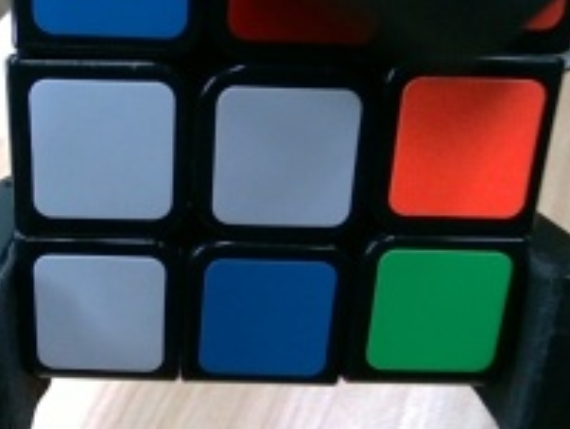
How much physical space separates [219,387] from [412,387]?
59 mm

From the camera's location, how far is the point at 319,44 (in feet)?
0.236

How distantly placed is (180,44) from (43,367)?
0.047m

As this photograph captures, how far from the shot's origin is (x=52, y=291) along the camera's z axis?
7.7 cm

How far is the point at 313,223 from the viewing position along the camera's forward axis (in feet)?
0.260

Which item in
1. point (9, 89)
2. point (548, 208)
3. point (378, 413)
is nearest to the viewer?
point (9, 89)

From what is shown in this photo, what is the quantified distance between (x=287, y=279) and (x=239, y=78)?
0.026 metres

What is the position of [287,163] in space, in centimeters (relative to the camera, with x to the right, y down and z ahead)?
(0.0, -0.6, 7.6)

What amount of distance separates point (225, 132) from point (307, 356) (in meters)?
0.032

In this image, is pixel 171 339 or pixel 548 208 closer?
pixel 171 339

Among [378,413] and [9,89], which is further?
[378,413]

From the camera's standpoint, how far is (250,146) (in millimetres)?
75

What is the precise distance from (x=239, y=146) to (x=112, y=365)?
0.113 feet

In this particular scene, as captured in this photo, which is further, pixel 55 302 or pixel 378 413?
pixel 378 413

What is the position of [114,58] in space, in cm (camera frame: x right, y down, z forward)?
(-2.0, -1.8, 6.9)

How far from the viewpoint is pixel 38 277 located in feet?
0.251

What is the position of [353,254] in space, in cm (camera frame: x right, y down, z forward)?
(0.8, 0.5, 8.1)

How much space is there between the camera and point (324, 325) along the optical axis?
3.28 inches

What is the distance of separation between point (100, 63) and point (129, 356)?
0.039 m

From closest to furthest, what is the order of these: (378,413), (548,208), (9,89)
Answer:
(9,89), (378,413), (548,208)

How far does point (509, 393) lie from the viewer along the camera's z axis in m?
0.089

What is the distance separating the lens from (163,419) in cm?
19.5

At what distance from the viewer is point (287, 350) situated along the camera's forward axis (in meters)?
0.084
